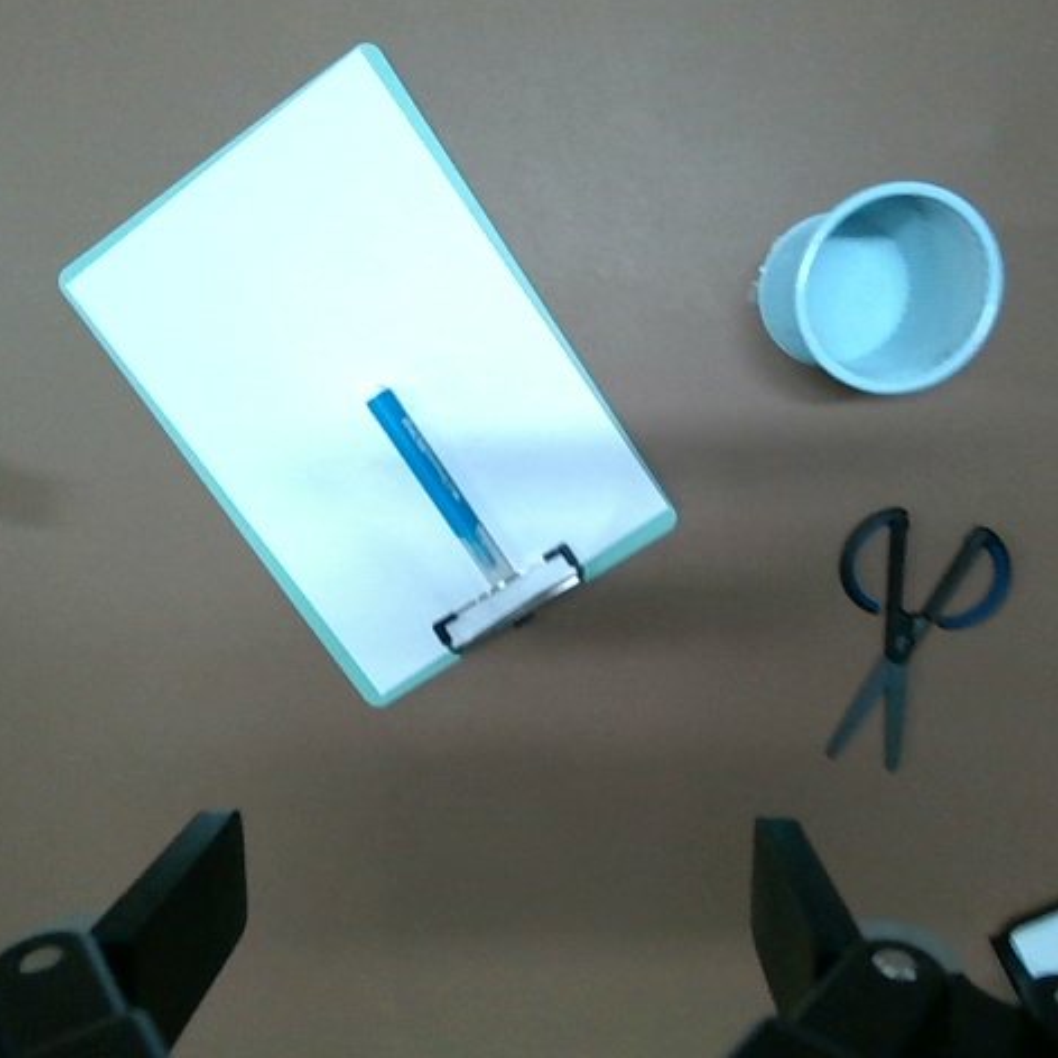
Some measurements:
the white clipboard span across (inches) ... 12.0
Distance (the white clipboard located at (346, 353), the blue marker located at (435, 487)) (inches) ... 3.6
